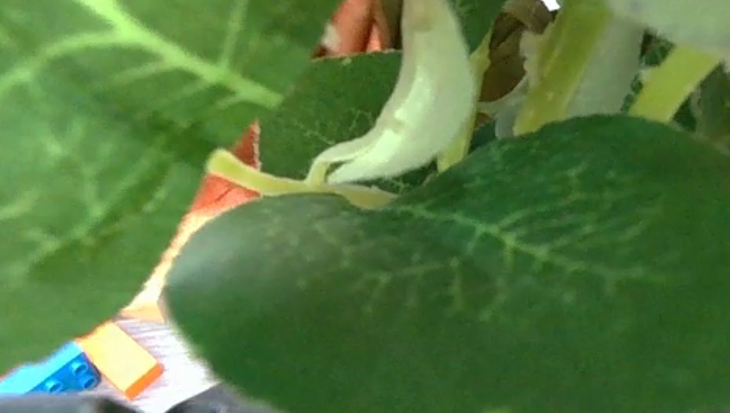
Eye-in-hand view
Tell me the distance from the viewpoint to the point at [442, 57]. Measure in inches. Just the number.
3.0
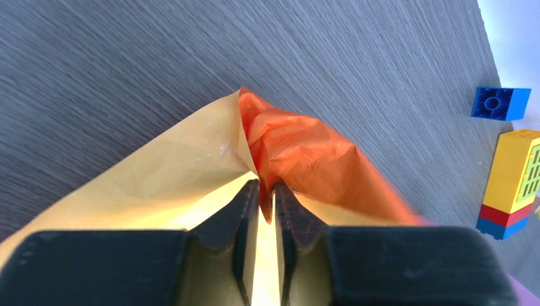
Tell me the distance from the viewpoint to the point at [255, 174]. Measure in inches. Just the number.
6.0
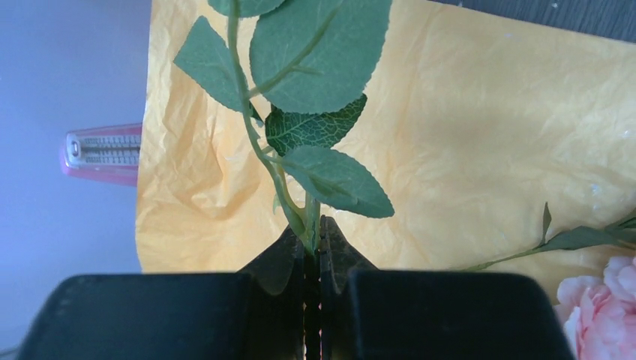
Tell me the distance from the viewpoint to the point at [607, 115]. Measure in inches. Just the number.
7.7
